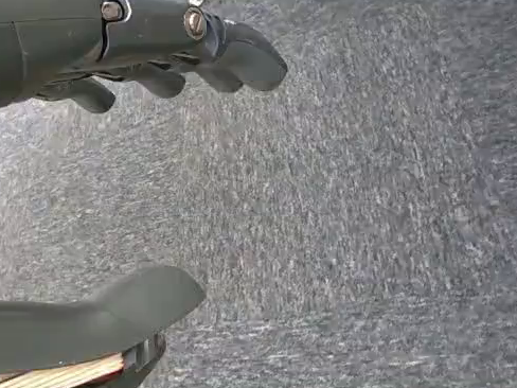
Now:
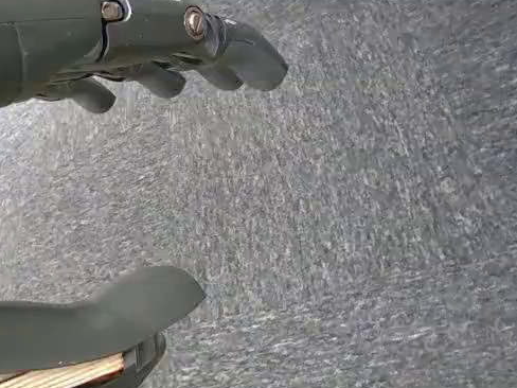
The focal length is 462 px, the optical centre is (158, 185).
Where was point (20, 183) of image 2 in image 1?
[29, 165]
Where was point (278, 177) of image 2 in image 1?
[288, 186]
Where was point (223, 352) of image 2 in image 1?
[217, 357]
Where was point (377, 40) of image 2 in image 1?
[404, 56]
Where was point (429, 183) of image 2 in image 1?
[443, 209]
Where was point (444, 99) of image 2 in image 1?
[467, 124]
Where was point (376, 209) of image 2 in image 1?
[386, 230]
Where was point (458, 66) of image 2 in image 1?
[484, 91]
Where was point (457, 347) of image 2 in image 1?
[455, 379]
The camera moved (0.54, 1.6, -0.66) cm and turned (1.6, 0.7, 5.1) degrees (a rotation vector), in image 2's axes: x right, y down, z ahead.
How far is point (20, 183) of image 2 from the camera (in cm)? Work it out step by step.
Same point in image 1: (29, 165)
Lens distortion: small
Corrected for the turn = (29, 165) rotated by (-1.6, -0.7, -5.1) degrees = (22, 190)
Shift in y = 190 − 183 = 7 px, too small to triangulate
Depth ≈ 114.3 cm
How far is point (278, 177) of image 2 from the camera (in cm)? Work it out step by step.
Same point in image 1: (288, 186)
Lens distortion: small
Corrected for the turn = (288, 186) rotated by (-1.6, -0.7, -5.1) degrees = (282, 188)
Shift in y = 188 − 177 = 11 px
Pixels from centre = 188 − 185 = 3 px
Depth = (focal length × move down − pixels from centre × move ahead) ÷ shift = (462 × 1.6 − 3 × (-0.66)) ÷ 11 = (739.2 − (-1.98)) ÷ 11 = 741.18 ÷ 11 = 67.4 cm
